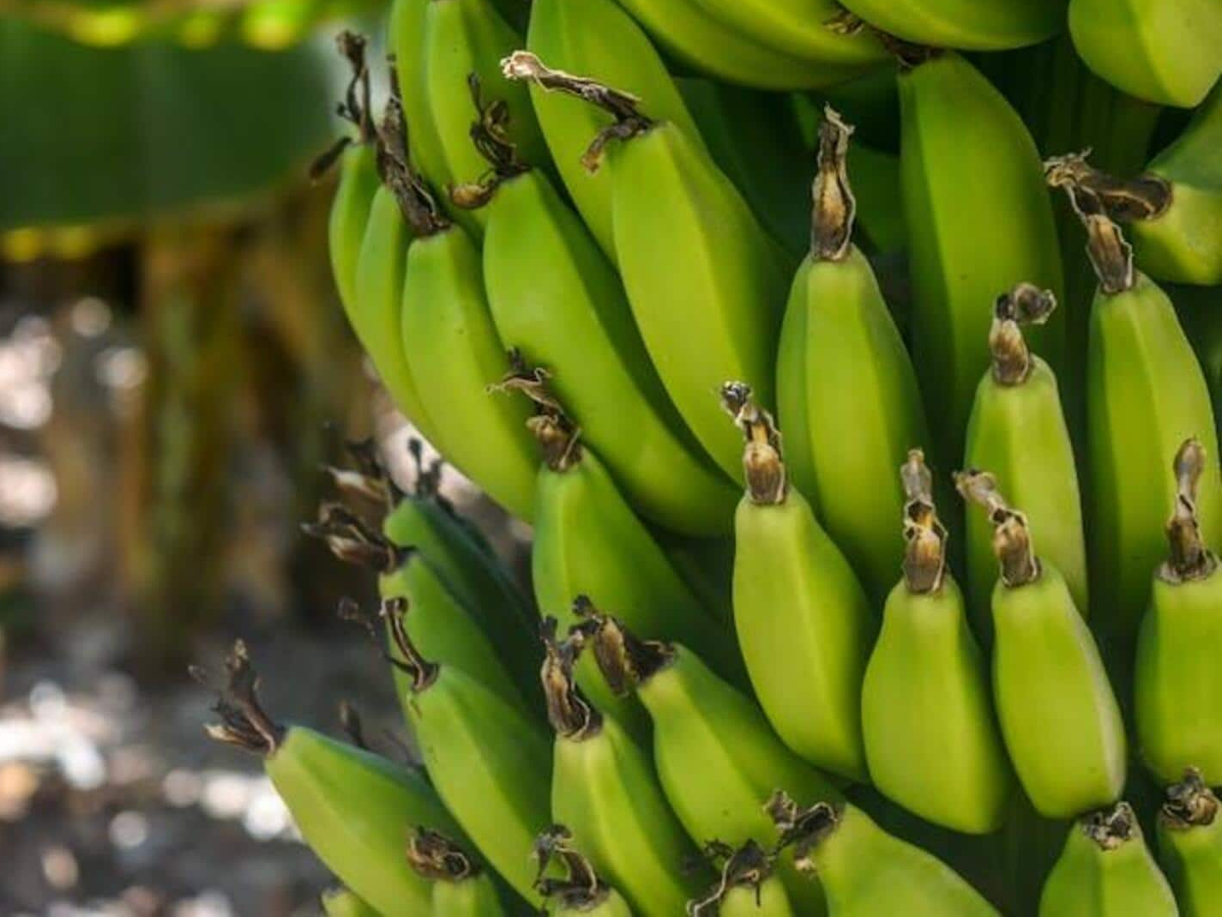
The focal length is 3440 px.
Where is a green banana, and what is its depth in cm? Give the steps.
Location: (847, 379)
Edge pixels: (822, 117), (876, 601)
Apparent span = √((876 - 822)² + (601 - 117)²) = 487 px
Real span ≈ 13.5 cm
Distance from the camera = focal length × real span / apparent span = 3440 × 13.5 / 487 = 95.4 cm
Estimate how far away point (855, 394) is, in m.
0.949
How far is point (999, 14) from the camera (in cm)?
95.6
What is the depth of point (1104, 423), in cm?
94.9
